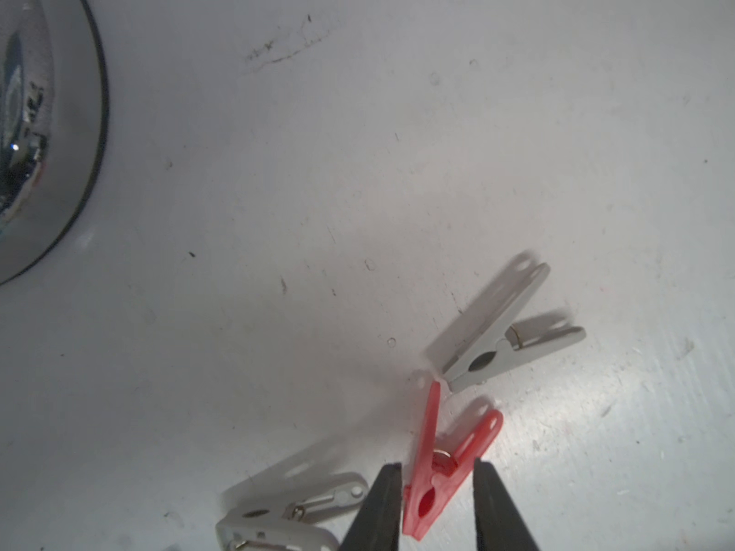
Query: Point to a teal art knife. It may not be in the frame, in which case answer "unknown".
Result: unknown
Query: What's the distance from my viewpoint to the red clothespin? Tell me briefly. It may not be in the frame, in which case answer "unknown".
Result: Depth: 4.7 in.
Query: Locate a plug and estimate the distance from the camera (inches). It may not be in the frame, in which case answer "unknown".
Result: unknown
